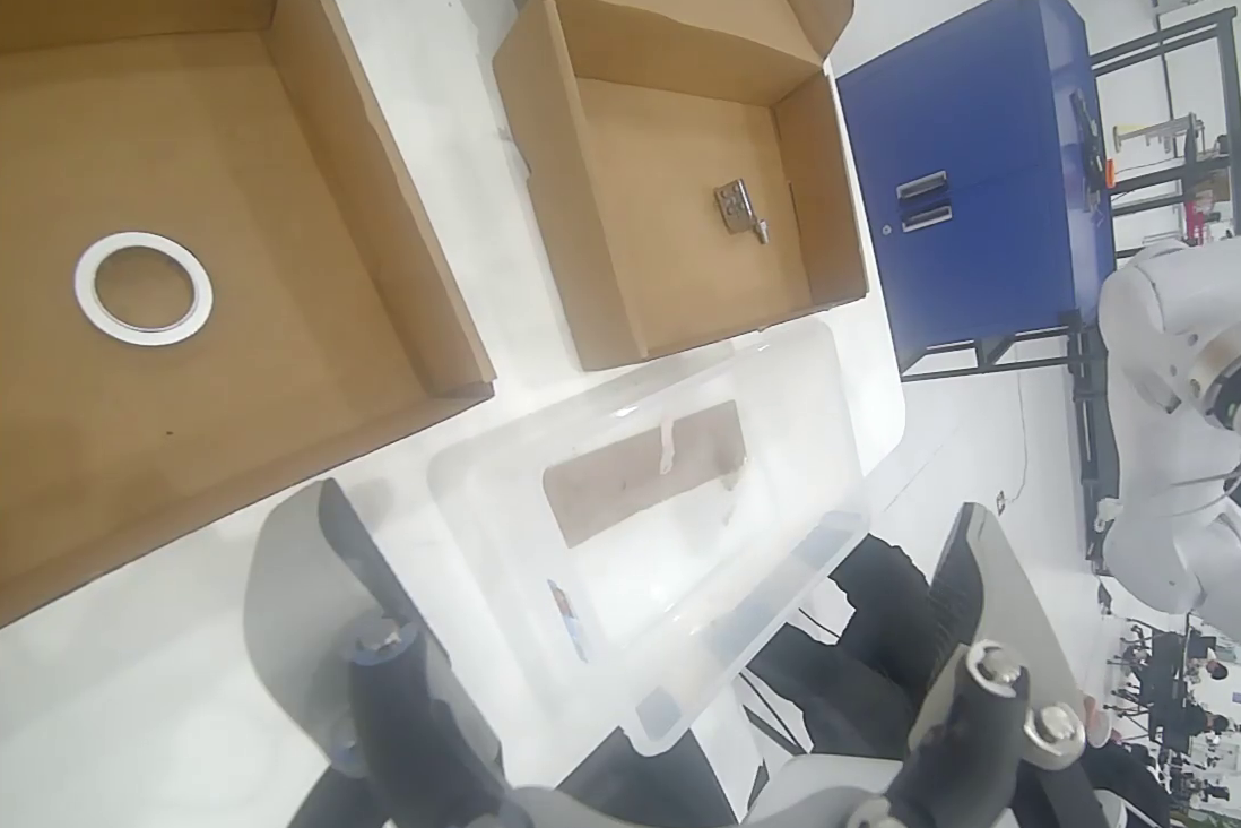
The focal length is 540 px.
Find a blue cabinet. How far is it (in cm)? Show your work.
Location: (977, 161)
Endpoints: (952, 18), (1021, 335)
Size in the image = √((1021 − 952)² + (335 − 18)²) = 324 px
Physical size ≈ 64.3 cm
Depth = focal length × physical size / size in the image = 540 × 64.3 / 324 = 107.2 cm
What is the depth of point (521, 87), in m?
0.327
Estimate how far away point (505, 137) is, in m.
0.349
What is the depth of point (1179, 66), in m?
3.941
